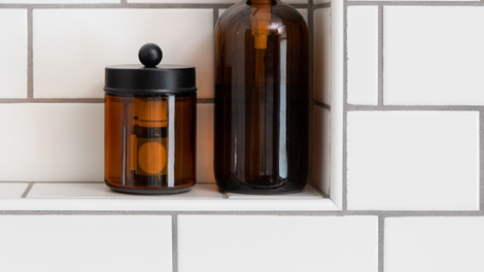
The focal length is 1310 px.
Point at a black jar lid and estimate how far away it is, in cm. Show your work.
Location: (149, 75)
Edges: (105, 75), (196, 75)
Span in pixels = 196 − 105 = 91 px
Real span ≈ 7.0 cm
Distance from the camera = focal length × real span ÷ span in pixels = 1310 × 7.0 ÷ 91 = 100.8 cm
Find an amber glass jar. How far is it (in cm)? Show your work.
Location: (150, 126)
Edges: (149, 44), (150, 194)
Span in pixels = √((150 − 149)² + (194 − 44)²) = 150 px
Real span ≈ 11.7 cm
Distance from the camera = focal length × real span ÷ span in pixels = 1310 × 11.7 ÷ 150 = 102.2 cm
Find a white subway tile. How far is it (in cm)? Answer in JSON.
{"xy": [72, 265], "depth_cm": 100.9}
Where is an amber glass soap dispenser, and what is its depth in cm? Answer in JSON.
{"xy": [262, 79], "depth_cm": 102.6}
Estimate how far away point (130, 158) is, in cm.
102.7
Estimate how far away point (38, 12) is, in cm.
108.6
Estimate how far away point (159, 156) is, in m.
1.02
